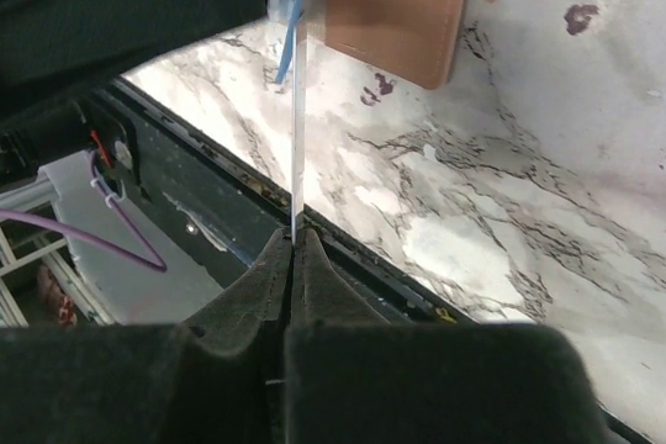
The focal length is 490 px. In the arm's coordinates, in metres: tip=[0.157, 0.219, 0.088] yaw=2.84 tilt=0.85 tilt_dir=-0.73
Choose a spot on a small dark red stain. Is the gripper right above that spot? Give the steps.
Small dark red stain: at (579, 16)
Spot straight below the gripper: (441, 149)
Offset right in the picture ≈ 0.039 m
Offset up in the picture ≈ 0.059 m
Picture right, in the arm's axes = (cos(yaw), sin(yaw)) = (cos(2.84), sin(2.84)) = (-0.955, 0.297)
Picture up, in the arm's axes = (-sin(yaw), cos(yaw)) = (-0.297, -0.955)
Move = offset right × picture right + offset up × picture up = 0.039 × (-0.955, 0.297) + 0.059 × (-0.297, -0.955) = (-0.055, -0.045) m
Target = tip + move = (0.157, 0.219) + (-0.055, -0.045) = (0.102, 0.174) m
Distance to move = √((-0.055)² + (-0.045)²) = 0.071 m
Lined up (within 0.02 m)? 0.071 ≥ 0.02, so no
